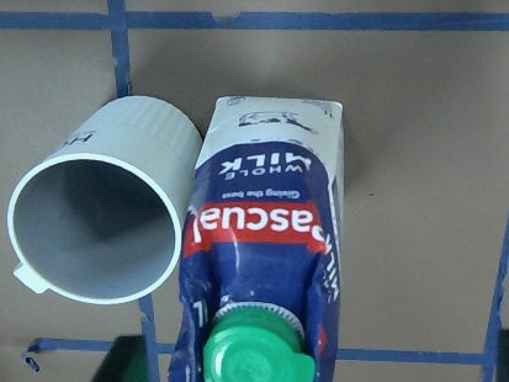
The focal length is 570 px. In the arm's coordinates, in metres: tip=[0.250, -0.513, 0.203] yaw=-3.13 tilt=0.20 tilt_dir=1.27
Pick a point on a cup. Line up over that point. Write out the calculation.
Cup: pixel (96, 215)
Where the gripper would land: (317, 298)
Error right in the image ≈ -0.132 m
Error up in the image ≈ -0.040 m (measured parallel to the ground, though from here the point appears above the landing spot)
Image right, in the arm's axes = (cos(yaw), sin(yaw)) = (cos(-3.13), sin(-3.13)) = (-1.000, -0.012)
Image up, in the arm's axes = (-sin(yaw), cos(yaw)) = (0.012, -1.000)
Move = error right × image right + error up × image up = -0.132 × (-1.000, -0.012) + (-0.040) × (0.012, -1.000) = (0.132, 0.042) m
New position = tip + move = (0.250, -0.513) + (0.132, 0.042) = (0.382, -0.471) m
Length of the move = √(0.132² + 0.042²) = 0.139 m
Already lined up (within 0.02 m)? 0.139 ≥ 0.02, so no
